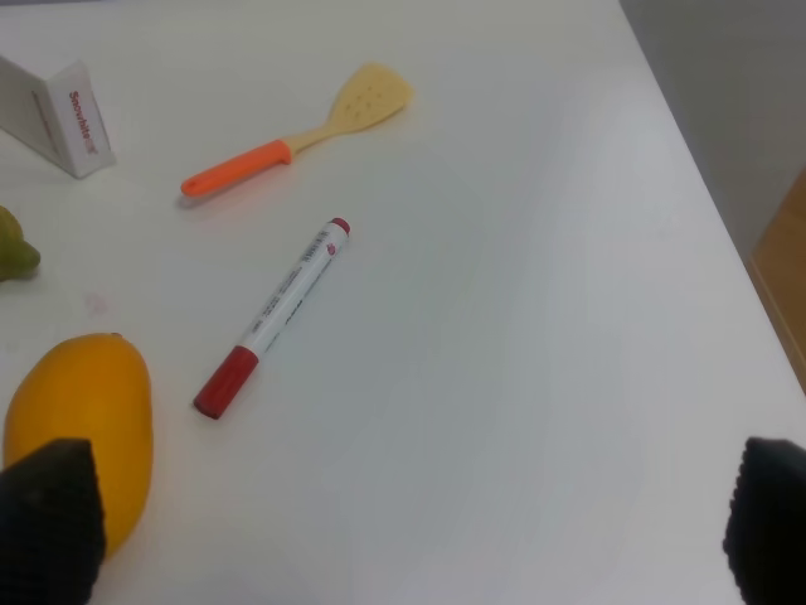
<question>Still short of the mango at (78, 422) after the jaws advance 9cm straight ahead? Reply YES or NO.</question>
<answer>YES</answer>
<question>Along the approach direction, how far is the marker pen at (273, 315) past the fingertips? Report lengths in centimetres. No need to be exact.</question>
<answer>29cm</answer>
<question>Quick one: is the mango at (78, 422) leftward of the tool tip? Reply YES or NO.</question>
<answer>YES</answer>
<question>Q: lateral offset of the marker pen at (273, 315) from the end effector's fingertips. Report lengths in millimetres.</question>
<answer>left 66mm</answer>
